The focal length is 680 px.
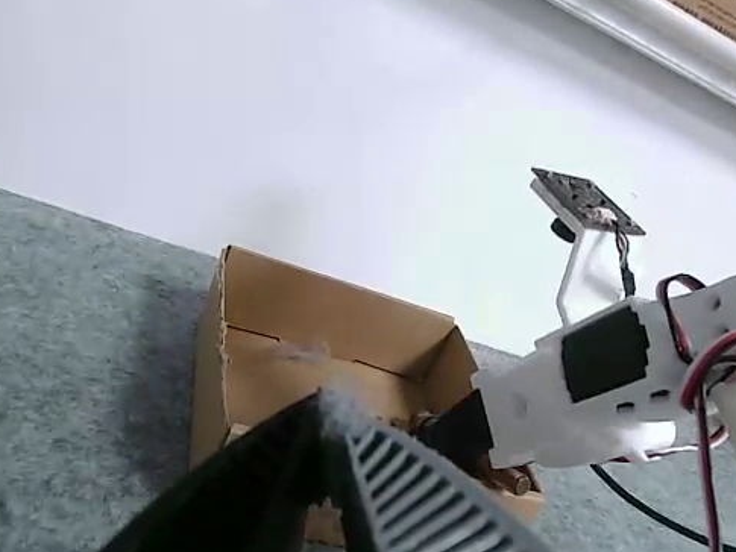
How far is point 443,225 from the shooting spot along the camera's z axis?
1.672 feet

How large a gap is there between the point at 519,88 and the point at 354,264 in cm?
17.0

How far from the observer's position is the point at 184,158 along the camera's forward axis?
44.5 cm

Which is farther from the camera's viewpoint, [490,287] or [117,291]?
[490,287]

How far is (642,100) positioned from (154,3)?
0.340 metres

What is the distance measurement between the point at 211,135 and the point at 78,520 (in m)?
0.267

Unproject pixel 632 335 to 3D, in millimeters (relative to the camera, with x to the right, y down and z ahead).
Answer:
(102, 23, 265)

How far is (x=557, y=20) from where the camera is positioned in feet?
1.548

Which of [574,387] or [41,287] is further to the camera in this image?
[41,287]

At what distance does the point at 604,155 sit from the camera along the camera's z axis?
1.702 ft

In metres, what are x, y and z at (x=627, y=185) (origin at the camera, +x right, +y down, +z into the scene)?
(0.200, -0.069, 0.534)

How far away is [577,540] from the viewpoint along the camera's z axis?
365 mm

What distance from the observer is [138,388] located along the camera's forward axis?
32.1 cm

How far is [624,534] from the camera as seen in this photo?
0.391 m

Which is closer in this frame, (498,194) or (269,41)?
(269,41)

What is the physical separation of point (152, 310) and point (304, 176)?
0.145 m

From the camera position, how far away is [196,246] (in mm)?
472

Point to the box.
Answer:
(223, 352)
